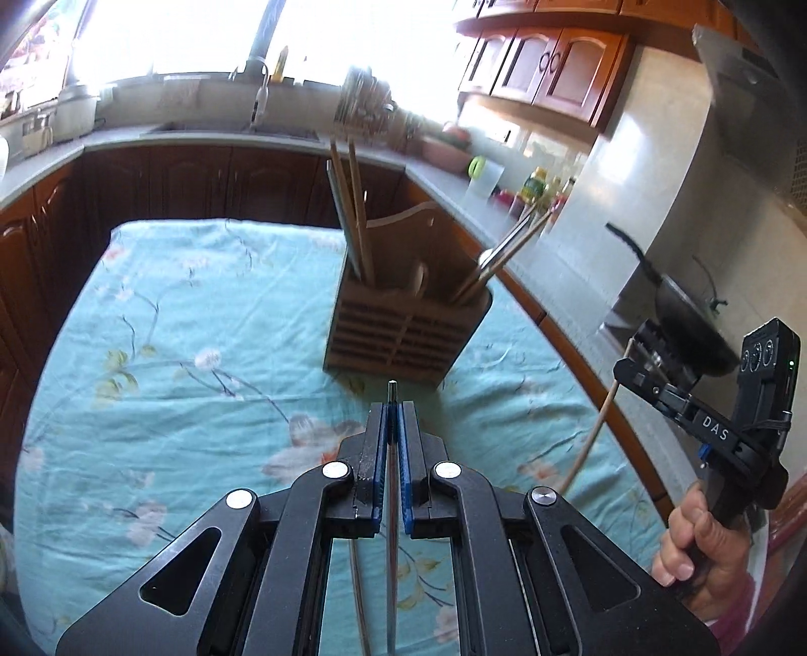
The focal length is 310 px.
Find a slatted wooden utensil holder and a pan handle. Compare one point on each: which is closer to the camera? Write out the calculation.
Slatted wooden utensil holder: at (385, 331), depth ≈ 30.5 cm
Pan handle: at (623, 235), depth ≈ 56.0 cm
Comparison: 30.5 < 56.0
Closer to the camera: slatted wooden utensil holder
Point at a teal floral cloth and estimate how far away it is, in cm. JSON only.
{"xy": [186, 386], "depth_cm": 25.5}
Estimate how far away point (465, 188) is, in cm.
120.3
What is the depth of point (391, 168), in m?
1.161
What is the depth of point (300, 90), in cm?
120.1
